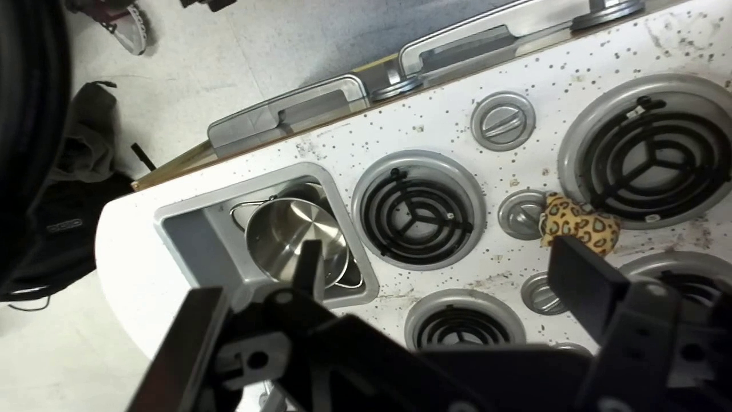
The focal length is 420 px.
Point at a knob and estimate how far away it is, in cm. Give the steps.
Pixel: (517, 215)
Edges: (517, 239), (524, 189)
Span in pixels = √((524 - 517)² + (239 - 189)²) = 50 px
Real span ≈ 5.0 cm
Distance from the camera = focal length · real span / span in pixels = 420 · 5.0 / 50 = 42.0 cm
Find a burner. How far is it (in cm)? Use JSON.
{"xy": [651, 158], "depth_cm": 34.6}
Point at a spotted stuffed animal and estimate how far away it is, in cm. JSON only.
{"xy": [580, 224], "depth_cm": 35.8}
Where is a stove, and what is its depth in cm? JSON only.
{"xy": [509, 168], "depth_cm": 38.5}
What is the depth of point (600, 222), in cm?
35.2
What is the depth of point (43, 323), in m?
1.501
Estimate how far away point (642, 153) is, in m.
0.346
